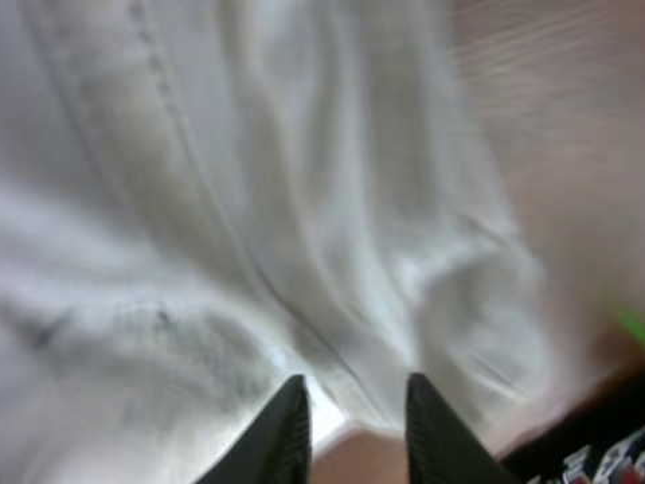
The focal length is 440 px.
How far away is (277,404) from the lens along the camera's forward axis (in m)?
0.079

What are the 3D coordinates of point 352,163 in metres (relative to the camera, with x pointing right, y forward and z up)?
(0.008, 0.111, 0.020)

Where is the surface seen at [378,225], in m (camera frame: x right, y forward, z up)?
(0.017, 0.130, 0.005)

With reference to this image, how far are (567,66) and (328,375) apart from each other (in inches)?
5.20

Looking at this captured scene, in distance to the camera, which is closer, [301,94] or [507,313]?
[301,94]

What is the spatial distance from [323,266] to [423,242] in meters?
0.034

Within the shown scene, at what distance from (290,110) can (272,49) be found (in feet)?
0.044

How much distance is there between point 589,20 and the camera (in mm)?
111

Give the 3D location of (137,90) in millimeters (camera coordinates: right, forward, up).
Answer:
(-35, 86, 29)

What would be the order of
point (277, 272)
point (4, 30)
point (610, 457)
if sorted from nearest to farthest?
point (4, 30), point (277, 272), point (610, 457)

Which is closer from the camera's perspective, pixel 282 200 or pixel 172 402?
pixel 282 200

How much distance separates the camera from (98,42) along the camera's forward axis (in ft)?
0.265

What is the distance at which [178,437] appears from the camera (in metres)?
0.155

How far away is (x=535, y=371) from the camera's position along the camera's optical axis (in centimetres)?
23.0

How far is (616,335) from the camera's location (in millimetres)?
239

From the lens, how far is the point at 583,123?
13.2cm

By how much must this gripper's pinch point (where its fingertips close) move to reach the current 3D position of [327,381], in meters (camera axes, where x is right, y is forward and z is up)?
(-0.006, 0.076, -0.020)

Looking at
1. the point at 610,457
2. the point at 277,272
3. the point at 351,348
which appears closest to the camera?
the point at 277,272

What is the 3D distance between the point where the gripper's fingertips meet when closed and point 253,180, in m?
0.056

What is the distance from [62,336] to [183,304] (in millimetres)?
29

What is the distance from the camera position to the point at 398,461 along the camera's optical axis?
9.00 inches

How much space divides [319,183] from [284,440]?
0.065m

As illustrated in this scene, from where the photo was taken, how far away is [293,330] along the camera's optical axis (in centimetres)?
15.0

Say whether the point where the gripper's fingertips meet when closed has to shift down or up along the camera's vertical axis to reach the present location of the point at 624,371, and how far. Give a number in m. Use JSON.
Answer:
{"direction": "down", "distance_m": 0.056}

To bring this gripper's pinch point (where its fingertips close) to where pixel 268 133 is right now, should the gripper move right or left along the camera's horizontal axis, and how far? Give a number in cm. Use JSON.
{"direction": "left", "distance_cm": 2.0}

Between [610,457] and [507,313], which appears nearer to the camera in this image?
[507,313]
